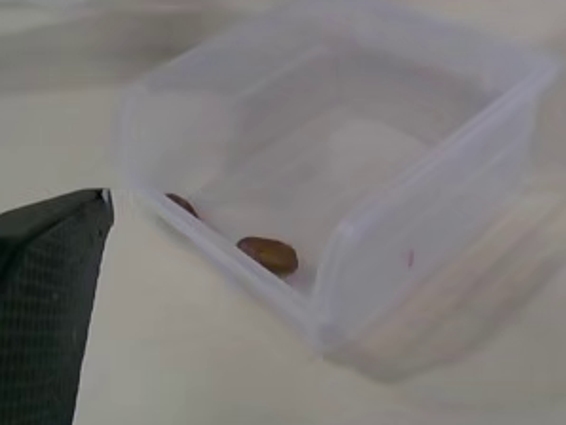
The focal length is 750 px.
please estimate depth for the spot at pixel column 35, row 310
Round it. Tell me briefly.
Roughly 8 centimetres.

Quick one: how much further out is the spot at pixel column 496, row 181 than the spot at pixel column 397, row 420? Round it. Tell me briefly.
It's 5 centimetres deeper.

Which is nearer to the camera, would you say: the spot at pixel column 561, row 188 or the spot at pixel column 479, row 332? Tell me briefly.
That's the spot at pixel column 479, row 332.

